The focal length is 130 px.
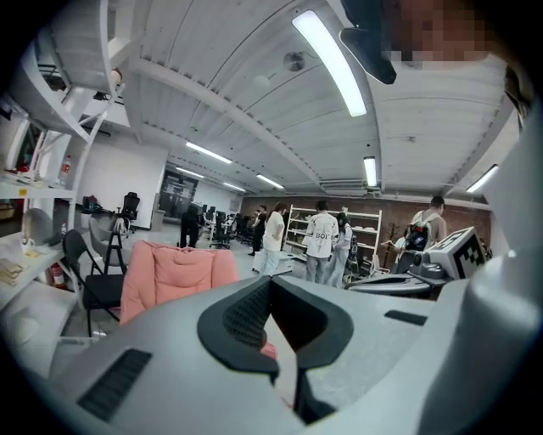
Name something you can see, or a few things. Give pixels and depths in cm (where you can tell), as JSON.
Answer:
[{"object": "pink chair", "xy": [175, 272], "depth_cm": 61.0}, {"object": "black chair", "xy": [89, 285]}]

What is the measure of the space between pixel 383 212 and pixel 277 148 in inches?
137.35

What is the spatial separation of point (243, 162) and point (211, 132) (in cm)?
157.9

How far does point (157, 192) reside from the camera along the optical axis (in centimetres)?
346.4

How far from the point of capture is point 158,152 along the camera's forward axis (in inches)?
122.26

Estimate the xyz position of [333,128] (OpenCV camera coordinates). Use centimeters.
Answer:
(110.3, -149.6, 183.3)

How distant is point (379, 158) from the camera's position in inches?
83.63

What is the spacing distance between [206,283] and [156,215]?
173.04 inches

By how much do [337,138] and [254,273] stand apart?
3.216m

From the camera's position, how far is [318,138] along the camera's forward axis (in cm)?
221.4

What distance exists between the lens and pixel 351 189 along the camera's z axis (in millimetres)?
3506

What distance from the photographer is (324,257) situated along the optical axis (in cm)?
179.4

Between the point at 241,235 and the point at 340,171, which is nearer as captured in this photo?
the point at 340,171

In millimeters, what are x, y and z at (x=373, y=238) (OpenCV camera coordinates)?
(2957, 656, 3046)

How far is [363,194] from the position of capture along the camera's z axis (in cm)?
338.9

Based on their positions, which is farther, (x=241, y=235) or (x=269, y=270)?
(x=241, y=235)

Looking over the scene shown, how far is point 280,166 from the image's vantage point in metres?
3.858

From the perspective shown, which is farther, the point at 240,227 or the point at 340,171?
the point at 240,227
